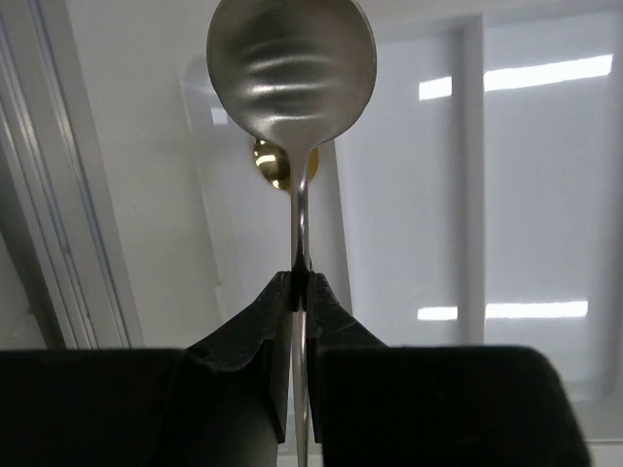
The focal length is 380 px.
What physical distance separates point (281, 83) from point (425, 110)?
13.3 cm

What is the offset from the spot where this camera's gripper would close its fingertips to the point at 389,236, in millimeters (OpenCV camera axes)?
(56, -18, 105)

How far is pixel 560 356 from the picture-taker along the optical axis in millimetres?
269

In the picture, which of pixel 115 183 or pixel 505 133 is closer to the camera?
pixel 505 133

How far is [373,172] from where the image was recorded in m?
0.243

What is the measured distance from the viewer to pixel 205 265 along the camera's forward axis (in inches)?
10.84

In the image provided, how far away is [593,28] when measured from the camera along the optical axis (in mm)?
210

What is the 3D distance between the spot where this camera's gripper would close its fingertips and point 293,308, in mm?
15

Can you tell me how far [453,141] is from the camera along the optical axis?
234mm

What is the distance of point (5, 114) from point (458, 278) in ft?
1.120

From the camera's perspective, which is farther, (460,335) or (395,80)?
(460,335)

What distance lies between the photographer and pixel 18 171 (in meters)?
0.285

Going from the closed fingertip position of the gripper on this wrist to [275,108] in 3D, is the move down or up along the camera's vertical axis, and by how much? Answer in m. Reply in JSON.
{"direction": "up", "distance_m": 0.061}

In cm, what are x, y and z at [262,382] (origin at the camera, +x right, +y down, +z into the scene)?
(-0.9, 2.4, 6.3)

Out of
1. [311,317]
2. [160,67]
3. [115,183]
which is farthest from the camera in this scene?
[115,183]

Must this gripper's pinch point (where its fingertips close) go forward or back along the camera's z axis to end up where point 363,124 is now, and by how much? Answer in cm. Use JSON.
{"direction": "forward", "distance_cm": 8.5}

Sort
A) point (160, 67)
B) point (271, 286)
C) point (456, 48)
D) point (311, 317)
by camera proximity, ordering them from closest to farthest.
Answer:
point (311, 317)
point (271, 286)
point (456, 48)
point (160, 67)

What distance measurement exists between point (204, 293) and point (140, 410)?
261 mm

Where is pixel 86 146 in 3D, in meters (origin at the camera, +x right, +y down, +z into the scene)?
(-0.161, -0.065, 0.267)

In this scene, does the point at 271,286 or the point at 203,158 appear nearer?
the point at 271,286

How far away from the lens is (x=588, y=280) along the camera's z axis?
252 millimetres

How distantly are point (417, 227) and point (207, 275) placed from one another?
152 millimetres

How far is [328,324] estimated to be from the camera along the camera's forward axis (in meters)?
0.091

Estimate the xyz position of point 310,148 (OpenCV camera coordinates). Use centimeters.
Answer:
(-0.2, -3.2, 13.4)

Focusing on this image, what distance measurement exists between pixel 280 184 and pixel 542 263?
7.12 inches

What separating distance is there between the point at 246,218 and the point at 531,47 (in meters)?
0.199

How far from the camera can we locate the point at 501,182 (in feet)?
0.783
